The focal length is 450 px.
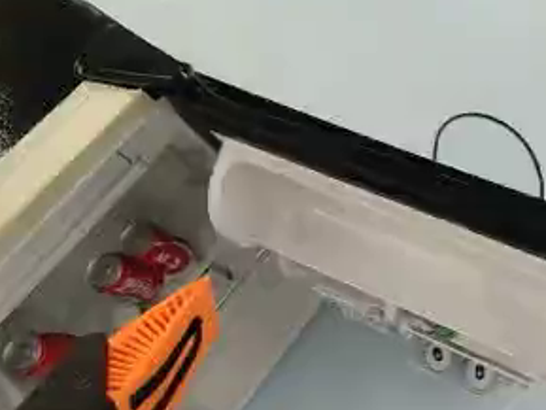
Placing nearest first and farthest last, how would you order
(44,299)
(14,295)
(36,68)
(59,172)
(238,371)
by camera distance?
(59,172) → (36,68) → (14,295) → (44,299) → (238,371)

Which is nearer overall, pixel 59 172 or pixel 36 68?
pixel 59 172

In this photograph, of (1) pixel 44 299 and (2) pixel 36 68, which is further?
(1) pixel 44 299

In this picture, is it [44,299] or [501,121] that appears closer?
[44,299]

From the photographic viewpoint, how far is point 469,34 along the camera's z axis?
4.046 ft

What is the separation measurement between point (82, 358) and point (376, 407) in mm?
965

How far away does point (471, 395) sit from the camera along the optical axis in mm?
918

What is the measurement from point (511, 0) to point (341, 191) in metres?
1.259

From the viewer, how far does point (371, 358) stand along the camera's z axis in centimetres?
102.1

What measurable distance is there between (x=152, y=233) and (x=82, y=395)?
595 mm

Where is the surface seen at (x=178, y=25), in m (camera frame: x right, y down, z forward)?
(-0.291, -0.585, 1.588)

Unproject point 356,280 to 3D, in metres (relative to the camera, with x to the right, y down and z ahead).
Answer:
(0.084, 0.077, 0.451)

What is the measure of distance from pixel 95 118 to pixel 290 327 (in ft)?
2.512

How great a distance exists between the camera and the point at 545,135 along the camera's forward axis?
1057mm

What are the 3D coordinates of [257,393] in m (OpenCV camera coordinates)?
(-0.026, 0.423, 1.063)

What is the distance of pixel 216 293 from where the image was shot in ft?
2.911

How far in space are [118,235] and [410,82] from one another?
34.93 inches

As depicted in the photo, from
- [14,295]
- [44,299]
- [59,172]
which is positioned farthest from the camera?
[44,299]

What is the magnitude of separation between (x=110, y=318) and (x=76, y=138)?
0.450 m

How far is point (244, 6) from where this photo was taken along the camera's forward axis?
153.6cm

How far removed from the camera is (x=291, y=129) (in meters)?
0.345

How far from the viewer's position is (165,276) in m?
0.766

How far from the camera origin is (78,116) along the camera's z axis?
0.407m
